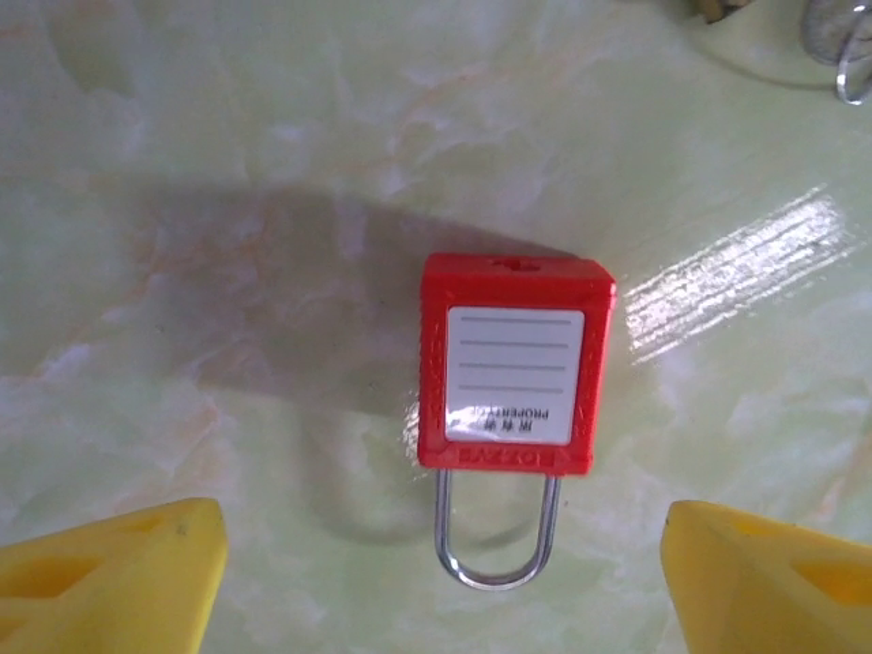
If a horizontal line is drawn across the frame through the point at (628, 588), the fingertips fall above it.
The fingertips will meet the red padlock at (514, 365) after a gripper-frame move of 1 in right, 0 in up and 1 in forward.
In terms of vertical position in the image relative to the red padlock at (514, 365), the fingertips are further down.
